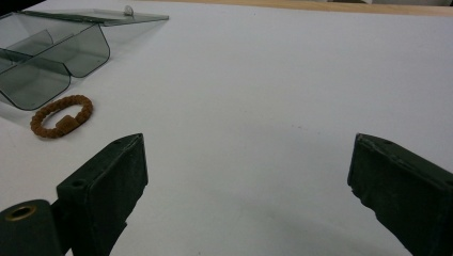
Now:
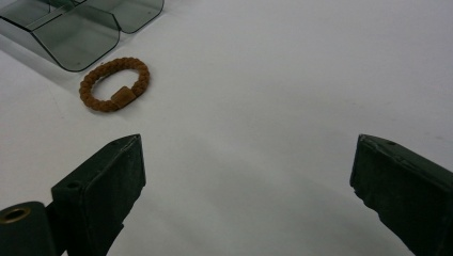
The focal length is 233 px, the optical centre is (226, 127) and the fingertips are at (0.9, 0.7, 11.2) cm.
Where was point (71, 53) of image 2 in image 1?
[27, 97]
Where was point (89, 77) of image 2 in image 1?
[40, 112]
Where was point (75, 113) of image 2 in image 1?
[26, 142]
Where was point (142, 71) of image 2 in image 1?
[85, 104]
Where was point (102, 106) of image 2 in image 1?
[49, 133]
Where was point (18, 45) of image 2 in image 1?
out of view
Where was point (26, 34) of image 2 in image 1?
out of view
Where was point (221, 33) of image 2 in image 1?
[155, 71]
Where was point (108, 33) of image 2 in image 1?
[61, 79]
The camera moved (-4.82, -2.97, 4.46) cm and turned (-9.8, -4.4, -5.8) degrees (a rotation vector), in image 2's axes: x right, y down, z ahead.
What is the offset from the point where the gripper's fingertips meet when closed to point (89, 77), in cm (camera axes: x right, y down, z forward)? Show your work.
In image 1: (40, 112)
Lens distortion: small
Without the rotation = (40, 112) rotated by (9.8, 4.4, 5.8) degrees = (67, 56)
Parallax in x = 67 - 89 = -22 px
Pixels from centre = 67 - 226 = -159 px
Depth = (focal length * move right - pixels from centre * move ahead) / parallax = (233 * (-4.82) - (-159) * 4.46) / (-22) = (-1123.06 - (-709.14)) / (-22) = -413.92 / (-22) = 18.8 cm
Right of the camera = (x - centre x) * depth / focal length = (89 - 226) * 18.8 / 233 = -11.1 cm
Down from the camera = (y - centre y) * depth / focal length = (77 - 127) * 18.8 / 233 = -4.0 cm
From the fingertips = (right, down, depth) - fingertips = (-11.1, -4.0, 18.8) - (0.9, 0.7, 11.2) = (-12.0, -4.7, 7.6) cm
Between the fingers? no
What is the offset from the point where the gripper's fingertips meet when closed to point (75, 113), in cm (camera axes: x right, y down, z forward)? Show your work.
In image 1: (26, 142)
Lens distortion: small
Without the rotation = (26, 142) rotated by (9.8, 4.4, 5.8) degrees = (55, 84)
Parallax in y = 84 - 113 = -29 px
Pixels from centre = 84 - 127 = -43 px
Depth = (focal length * move down - pixels from centre * move ahead) / parallax = (233 * (-2.97) - (-43) * 4.46) / (-29) = (-692.01 - (-191.78)) / (-29) = -500.23 / (-29) = 17.2 cm
Right of the camera = (x - centre x) * depth / focal length = (75 - 226) * 17.2 / 233 = -11.1 cm
Down from the camera = (y - centre y) * depth / focal length = (113 - 127) * 17.2 / 233 = -1.0 cm
From the fingertips = (right, down, depth) - fingertips = (-11.1, -1.0, 17.2) - (0.9, 0.7, 11.2) = (-12.0, -1.7, 6.0) cm
Between the fingers? no
